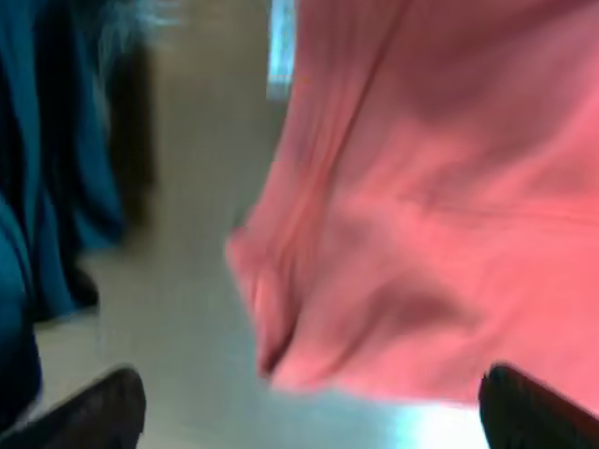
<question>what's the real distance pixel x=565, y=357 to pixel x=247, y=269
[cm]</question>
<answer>Estimated: 13.9 centimeters.</answer>
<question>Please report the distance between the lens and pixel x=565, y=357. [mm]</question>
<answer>The camera is 175 millimeters from pixel x=565, y=357.</answer>
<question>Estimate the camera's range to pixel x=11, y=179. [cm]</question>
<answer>I'd say 14.4 centimeters.</answer>
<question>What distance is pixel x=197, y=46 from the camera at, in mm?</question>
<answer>187 millimeters.</answer>
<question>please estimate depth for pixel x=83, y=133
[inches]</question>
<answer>Depth: 6.3 inches.</answer>
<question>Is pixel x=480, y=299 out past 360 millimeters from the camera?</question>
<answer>No.</answer>
